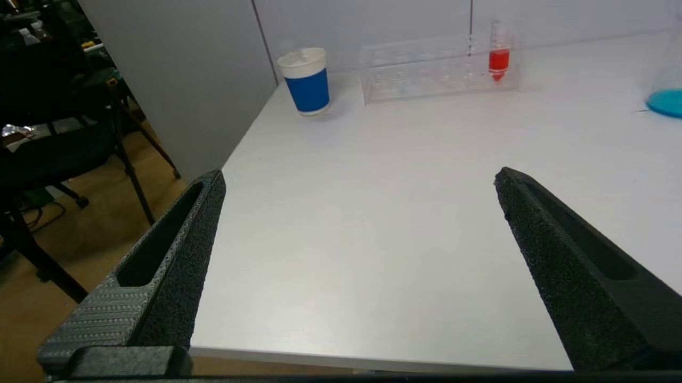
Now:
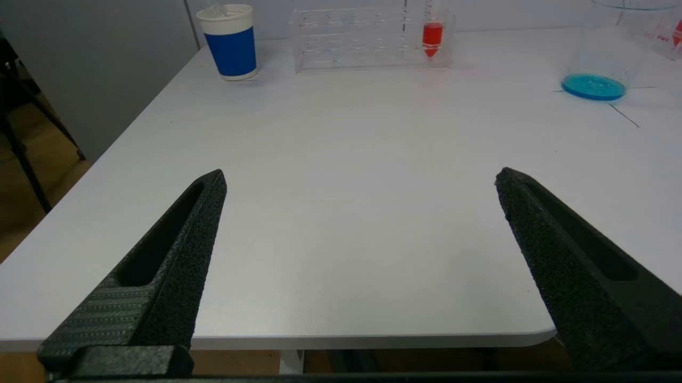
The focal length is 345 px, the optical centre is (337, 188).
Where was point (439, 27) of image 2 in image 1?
[506, 53]
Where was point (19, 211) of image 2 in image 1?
[131, 224]
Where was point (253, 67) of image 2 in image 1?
[327, 101]
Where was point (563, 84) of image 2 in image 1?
[648, 102]
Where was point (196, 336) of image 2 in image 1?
[290, 351]
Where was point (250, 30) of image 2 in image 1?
[324, 71]
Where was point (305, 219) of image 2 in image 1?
[378, 250]
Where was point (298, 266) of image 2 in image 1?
[373, 294]
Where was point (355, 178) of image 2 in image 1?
[422, 211]
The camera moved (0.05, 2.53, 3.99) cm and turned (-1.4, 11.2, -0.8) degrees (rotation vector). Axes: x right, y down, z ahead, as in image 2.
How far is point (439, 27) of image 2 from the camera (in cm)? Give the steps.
Match in image 1: (506, 53)
Lens distortion: small
With the camera's turn undone = (506, 53) rotated by (1.4, -11.2, 0.8) degrees = (432, 55)
Parallax in y = 55 - 27 = 28 px
Pixels from centre = 55 - 188 = -133 px
Depth = (focal length × move down - pixels from centre × move ahead) / parallax = (345 × 2.53 - (-133) × 3.99) / 28 = (872.85 - (-530.67)) / 28 = 1403.52 / 28 = 50.1 cm
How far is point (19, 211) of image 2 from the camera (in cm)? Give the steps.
Match in image 1: (131, 224)
Lens distortion: small
With the camera's turn undone = (131, 224) rotated by (1.4, -11.2, 0.8) degrees = (26, 217)
Parallax in x = 26 - 19 = 7 px, too small to triangulate
Estimated depth ≈ 161.2 cm
